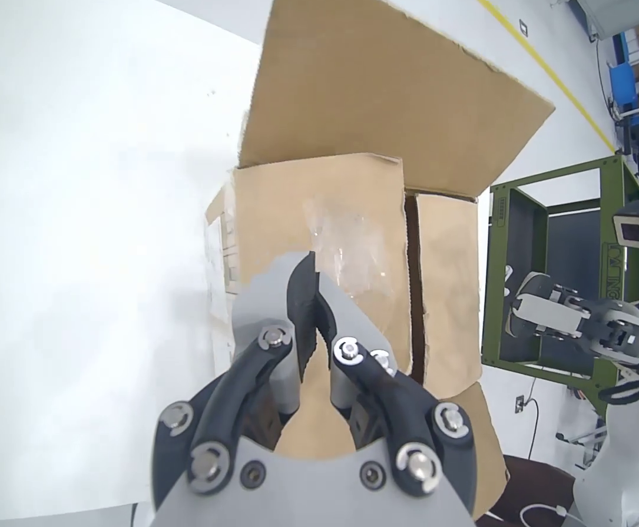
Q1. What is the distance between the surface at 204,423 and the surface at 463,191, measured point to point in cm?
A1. About 35.8 centimeters, straight-line.

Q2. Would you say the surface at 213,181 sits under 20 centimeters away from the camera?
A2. no

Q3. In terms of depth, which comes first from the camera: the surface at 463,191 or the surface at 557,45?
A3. It's the surface at 463,191.

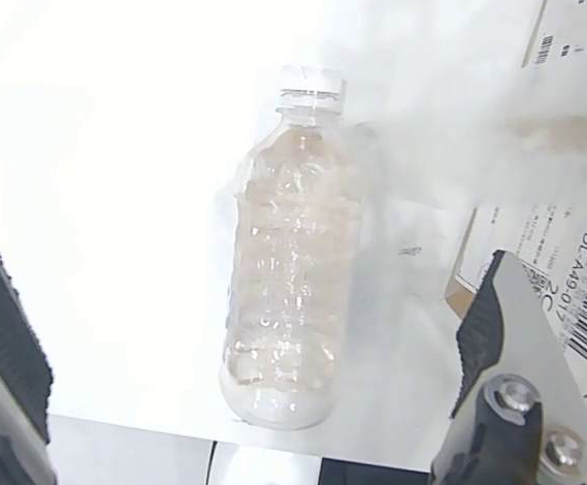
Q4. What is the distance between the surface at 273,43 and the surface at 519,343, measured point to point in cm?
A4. About 21.0 centimeters, straight-line.

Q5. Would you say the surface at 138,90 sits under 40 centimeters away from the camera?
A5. yes

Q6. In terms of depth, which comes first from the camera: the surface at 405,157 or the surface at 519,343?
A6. It's the surface at 519,343.

